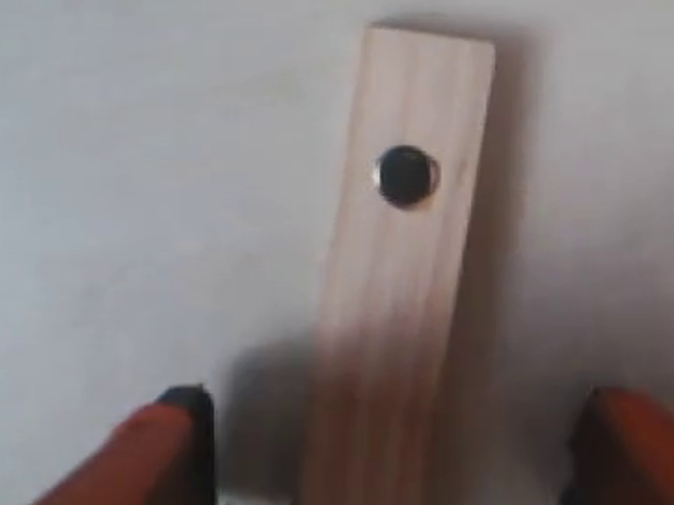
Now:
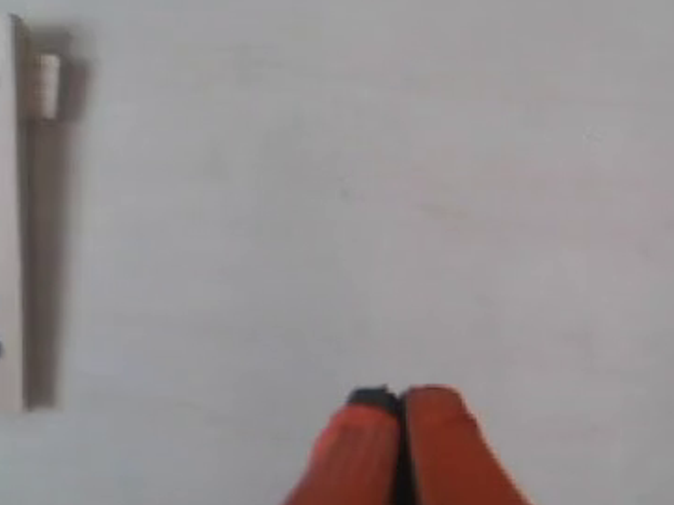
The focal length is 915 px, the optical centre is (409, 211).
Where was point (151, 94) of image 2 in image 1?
out of view
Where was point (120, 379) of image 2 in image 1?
[125, 228]
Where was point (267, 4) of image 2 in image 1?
out of view
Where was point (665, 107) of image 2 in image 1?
out of view
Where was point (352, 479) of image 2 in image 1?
on the gripper
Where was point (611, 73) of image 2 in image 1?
out of view
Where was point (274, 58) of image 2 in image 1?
out of view
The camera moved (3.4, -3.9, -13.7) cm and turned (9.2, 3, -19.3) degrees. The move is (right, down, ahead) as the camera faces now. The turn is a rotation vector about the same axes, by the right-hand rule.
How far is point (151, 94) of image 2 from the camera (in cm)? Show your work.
In image 1: out of view, so can't triangulate
Estimated depth ≈ 25.9 cm
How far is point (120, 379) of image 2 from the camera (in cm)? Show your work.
In image 1: (125, 228)
Lens distortion: small
With the camera's turn undone = (125, 228) rotated by (-9.2, -3, 19.3) degrees = (56, 269)
Shift in y = 269 − 379 = -110 px
Pixels from centre = 269 − 211 = 58 px
Depth = (focal length × move down − pixels from centre × move ahead) / shift = (915 × (-3.9) − 58 × (-13.7)) / (-110) = (-3568.5 − (-794.6)) / (-110) = -2773.9 / (-110) = 25.2 cm
